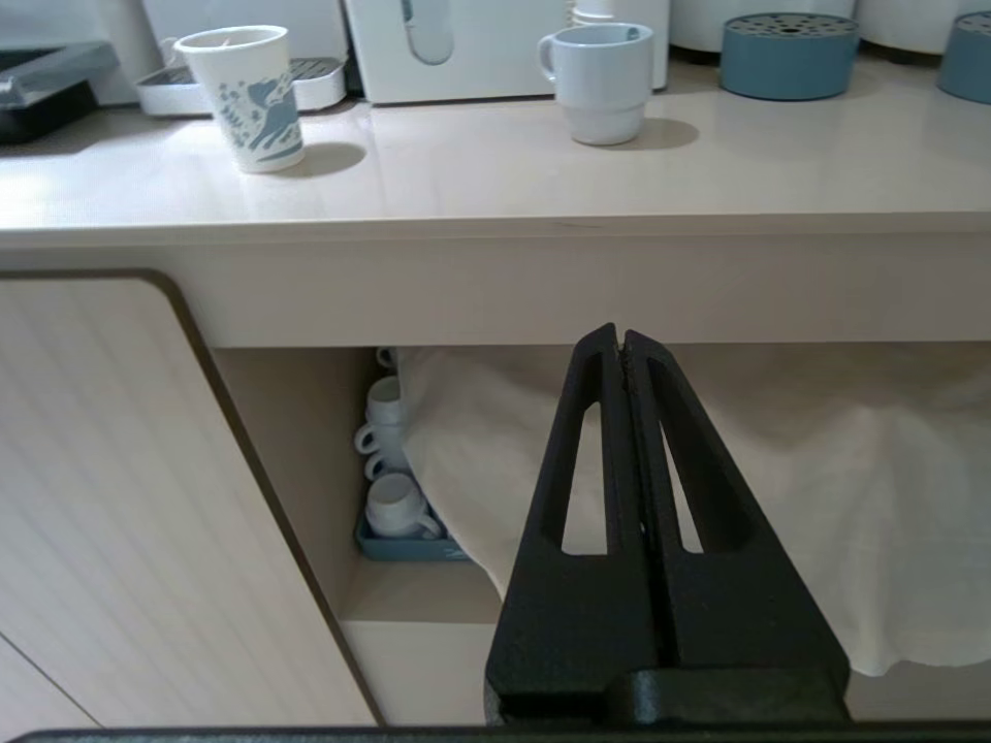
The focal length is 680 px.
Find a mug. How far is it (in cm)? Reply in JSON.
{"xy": [602, 81], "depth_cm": 49.9}
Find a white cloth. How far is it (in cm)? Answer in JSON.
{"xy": [831, 476], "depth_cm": 70.5}
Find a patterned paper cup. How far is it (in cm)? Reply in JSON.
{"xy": [247, 94], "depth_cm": 47.9}
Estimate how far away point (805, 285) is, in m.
0.47
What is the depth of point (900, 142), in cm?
51.7
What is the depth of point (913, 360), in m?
0.74
